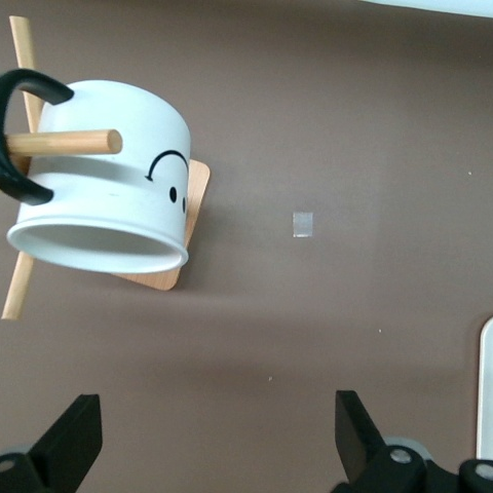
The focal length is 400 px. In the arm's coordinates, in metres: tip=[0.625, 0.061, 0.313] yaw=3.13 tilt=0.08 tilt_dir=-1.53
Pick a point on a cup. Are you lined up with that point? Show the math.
Cup: at (104, 194)
Spot straight below the gripper: (238, 299)
Error right in the image ≈ -0.055 m
Error up in the image ≈ 0.089 m
Image right, in the arm's axes = (cos(yaw), sin(yaw)) = (cos(3.13), sin(3.13)) = (-1.000, 0.012)
Image up, in the arm's axes = (-sin(yaw), cos(yaw)) = (-0.012, -1.000)
Move = error right × image right + error up × image up = -0.055 × (-1.000, 0.012) + 0.089 × (-0.012, -1.000) = (0.054, -0.090) m
Target = tip + move = (0.625, 0.061) + (0.054, -0.090) = (0.679, -0.029) m
Distance to move = √(0.054² + (-0.090)²) = 0.105 m
Lined up (within 0.02 m)? 0.105 ≥ 0.02, so no
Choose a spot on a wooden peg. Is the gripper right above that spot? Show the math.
Wooden peg: at (68, 141)
Spot straight below the gripper: (238, 299)
Error right in the image ≈ -0.058 m
Error up in the image ≈ 0.107 m
Image right, in the arm's axes = (cos(yaw), sin(yaw)) = (cos(3.13), sin(3.13)) = (-1.000, 0.012)
Image up, in the arm's axes = (-sin(yaw), cos(yaw)) = (-0.012, -1.000)
Move = error right × image right + error up × image up = -0.058 × (-1.000, 0.012) + 0.107 × (-0.012, -1.000) = (0.057, -0.108) m
Target = tip + move = (0.625, 0.061) + (0.057, -0.108) = (0.682, -0.047) m
Distance to move = √(0.057² + (-0.108)²) = 0.122 m
Lined up (within 0.02 m)? 0.122 ≥ 0.02, so no
